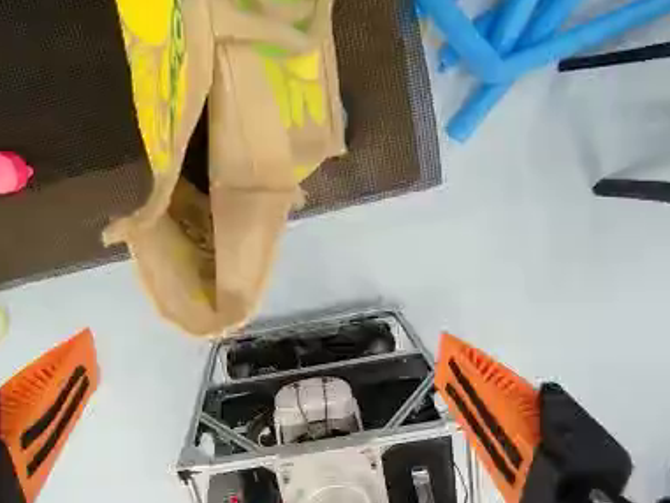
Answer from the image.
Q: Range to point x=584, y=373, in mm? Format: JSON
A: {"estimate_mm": 1486}
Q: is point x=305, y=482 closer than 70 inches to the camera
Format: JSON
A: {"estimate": true}
